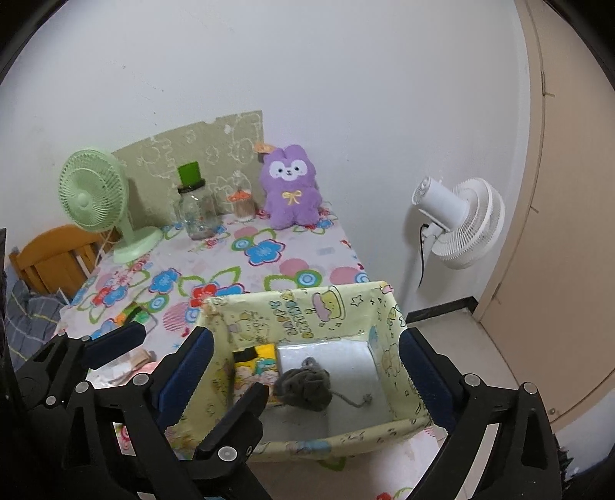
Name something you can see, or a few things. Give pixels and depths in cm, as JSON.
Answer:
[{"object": "grey sock", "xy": [304, 389], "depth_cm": 19.3}, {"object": "flowered table", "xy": [265, 265], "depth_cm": 44.2}, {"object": "cloth box", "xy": [308, 312], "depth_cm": 24.8}, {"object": "yellow pouch", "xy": [256, 365], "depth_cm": 24.0}]

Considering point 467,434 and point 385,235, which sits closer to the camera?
point 467,434

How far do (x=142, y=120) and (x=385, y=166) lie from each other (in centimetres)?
73.3

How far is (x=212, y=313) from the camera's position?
0.752 feet

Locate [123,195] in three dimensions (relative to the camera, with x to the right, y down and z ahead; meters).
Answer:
(-0.410, -0.153, 0.402)

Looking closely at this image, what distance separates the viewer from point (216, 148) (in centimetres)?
55.4

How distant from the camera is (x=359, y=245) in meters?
0.801

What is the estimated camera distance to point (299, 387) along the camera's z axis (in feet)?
0.639

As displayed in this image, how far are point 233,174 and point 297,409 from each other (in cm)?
59.2

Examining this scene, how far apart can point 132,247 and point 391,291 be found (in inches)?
24.92

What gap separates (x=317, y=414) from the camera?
0.213m

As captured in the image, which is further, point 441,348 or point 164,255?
point 441,348

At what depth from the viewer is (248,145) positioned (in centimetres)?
56.7

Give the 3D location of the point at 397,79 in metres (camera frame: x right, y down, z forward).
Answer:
(0.259, -0.521, 0.483)

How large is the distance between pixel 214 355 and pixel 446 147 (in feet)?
2.742

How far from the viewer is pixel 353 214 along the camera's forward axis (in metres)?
0.729

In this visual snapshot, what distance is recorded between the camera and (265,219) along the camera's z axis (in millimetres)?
609
